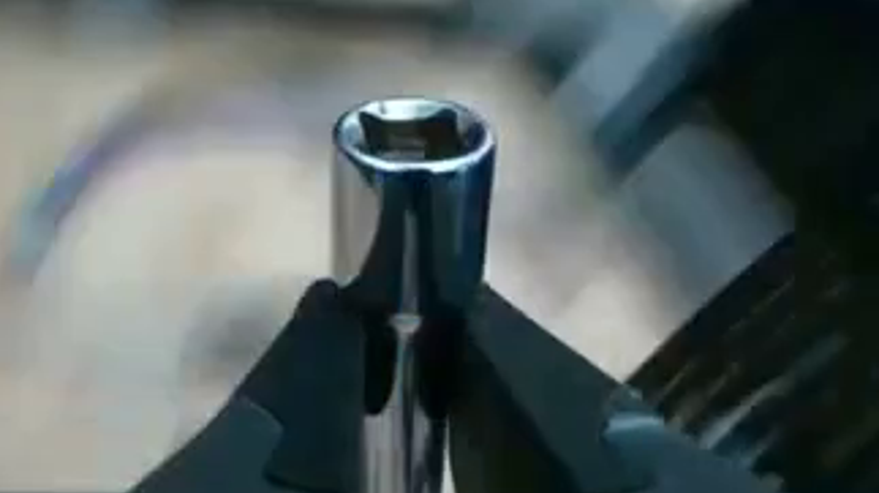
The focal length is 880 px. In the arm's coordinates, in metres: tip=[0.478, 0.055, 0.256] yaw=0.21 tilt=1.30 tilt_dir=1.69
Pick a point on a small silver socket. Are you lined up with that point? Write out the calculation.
Small silver socket: pixel (415, 254)
Going straight down, the gripper lands at: (405, 306)
Gap right in the picture ≈ -0.007 m
Gap up in the picture ≈ -0.013 m (measured in the arm's xy plane; from this camera angle, the point appears above the landing spot)
Picture right, in the arm's axes = (cos(yaw), sin(yaw)) = (cos(0.21), sin(0.21)) = (0.978, 0.208)
Picture up, in the arm's axes = (-sin(yaw), cos(yaw)) = (-0.208, 0.978)
Move = gap right × picture right + gap up × picture up = -0.007 × (0.978, 0.208) + (-0.013) × (-0.208, 0.978) = (-0.004, -0.014) m
Goal = tip + move = (0.478, 0.055) + (-0.004, -0.014) = (0.474, 0.041) m
Distance to move = √((-0.004)² + (-0.014)²) = 0.015 m
Lined up (within 0.02 m)? 0.015 < 0.02, so yes
